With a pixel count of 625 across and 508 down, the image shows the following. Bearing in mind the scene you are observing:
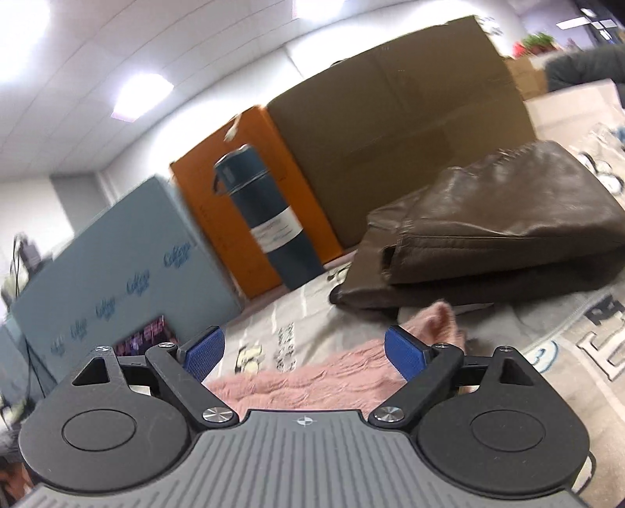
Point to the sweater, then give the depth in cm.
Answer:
[313,381], 19.9 cm

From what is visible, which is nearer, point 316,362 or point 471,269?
point 471,269

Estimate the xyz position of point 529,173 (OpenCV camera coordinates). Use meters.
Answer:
(0.196, -0.077, 0.193)

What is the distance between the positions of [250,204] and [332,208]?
137 millimetres

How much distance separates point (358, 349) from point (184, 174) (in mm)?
386

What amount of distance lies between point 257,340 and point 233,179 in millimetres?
210

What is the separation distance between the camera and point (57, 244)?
2.295 m

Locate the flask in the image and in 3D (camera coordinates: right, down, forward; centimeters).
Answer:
(270, 219), at (-5.0, -5.6, 38.8)

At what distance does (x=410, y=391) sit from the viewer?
0.213 feet

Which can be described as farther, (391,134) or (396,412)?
(391,134)

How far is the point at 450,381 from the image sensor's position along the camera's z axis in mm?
72

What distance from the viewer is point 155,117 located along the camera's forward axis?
3.149 m

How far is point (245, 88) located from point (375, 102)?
11.831 ft

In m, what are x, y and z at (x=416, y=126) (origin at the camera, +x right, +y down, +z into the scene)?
(0.168, -0.206, 0.392)

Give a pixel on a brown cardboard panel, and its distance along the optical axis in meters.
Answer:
[391, 110], 0.388 meters

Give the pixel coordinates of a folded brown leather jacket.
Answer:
(500, 231)

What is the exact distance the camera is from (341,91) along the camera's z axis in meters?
0.388

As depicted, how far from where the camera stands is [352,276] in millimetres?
248

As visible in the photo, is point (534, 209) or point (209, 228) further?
point (209, 228)

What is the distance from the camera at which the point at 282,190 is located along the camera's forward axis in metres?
0.436

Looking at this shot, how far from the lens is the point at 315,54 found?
3.118 metres

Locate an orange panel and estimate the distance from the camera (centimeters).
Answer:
[209, 203], 45.3 centimeters
